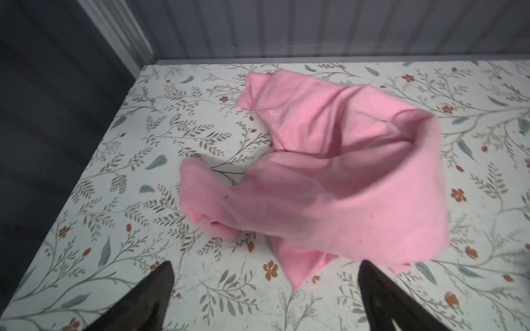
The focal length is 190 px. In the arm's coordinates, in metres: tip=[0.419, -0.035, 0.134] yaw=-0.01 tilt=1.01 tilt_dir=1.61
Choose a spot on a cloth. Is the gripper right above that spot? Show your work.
Cloth: at (308, 207)
Where the gripper would land: (272, 279)
Gap right in the image ≈ 0.031 m
Gap up in the image ≈ 0.039 m
Image right, in the arm's axes = (cos(yaw), sin(yaw)) = (cos(-0.01), sin(-0.01)) = (1.000, -0.010)
Image up, in the arm's axes = (-sin(yaw), cos(yaw)) = (0.010, 1.000)
Move = gap right × image right + gap up × image up = 0.031 × (1.000, -0.010) + 0.039 × (0.010, 1.000) = (0.031, 0.039) m
Goal = tip + move = (0.419, -0.035) + (0.031, 0.039) = (0.450, 0.004) m
Distance to move = √(0.031² + 0.039²) = 0.050 m
Lined up (within 0.02 m)? 0.050 ≥ 0.02, so no
